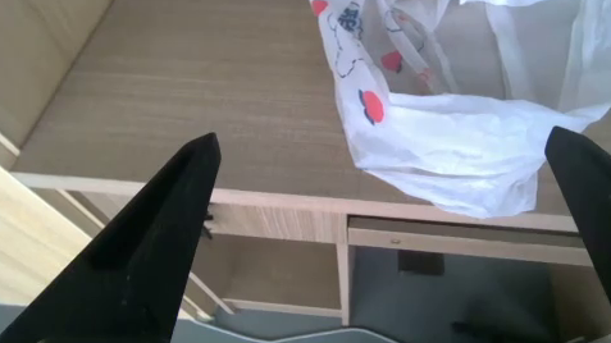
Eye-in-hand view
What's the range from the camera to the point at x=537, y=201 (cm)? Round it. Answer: ~35 centimetres.
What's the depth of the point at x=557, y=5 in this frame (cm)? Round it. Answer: ~41 centimetres.
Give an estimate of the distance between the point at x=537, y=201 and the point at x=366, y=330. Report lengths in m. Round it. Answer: ~0.72 metres.
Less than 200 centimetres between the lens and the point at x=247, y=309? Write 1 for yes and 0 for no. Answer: 1
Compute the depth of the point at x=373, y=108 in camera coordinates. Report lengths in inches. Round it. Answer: ~12 inches.
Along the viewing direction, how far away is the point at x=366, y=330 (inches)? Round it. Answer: ~39 inches.
